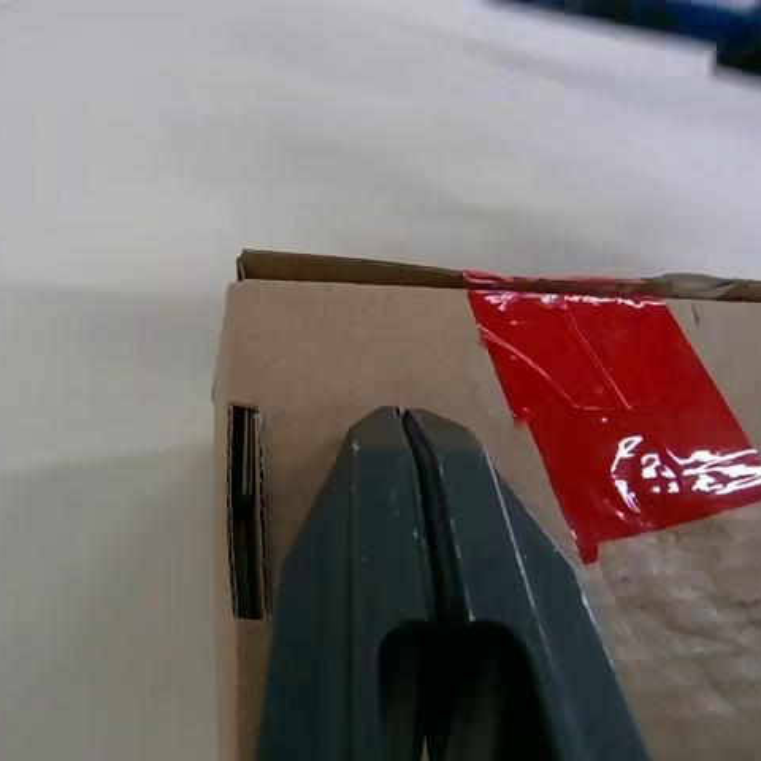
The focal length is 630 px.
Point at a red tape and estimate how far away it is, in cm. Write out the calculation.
Position in the image: (644, 447)
Endpoints: (570, 296), (680, 524)
Size in pixels = √((680 - 570)² + (524 - 296)²) = 253 px
Actual size ≈ 4.9 cm
Distance from the camera = focal length × actual size / size in pixels = 630 × 4.9 / 253 = 12.2 cm
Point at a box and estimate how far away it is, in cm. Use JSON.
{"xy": [730, 609], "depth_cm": 9.9}
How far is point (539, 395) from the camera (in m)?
0.116
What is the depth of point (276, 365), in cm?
10.4
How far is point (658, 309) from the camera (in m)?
0.135
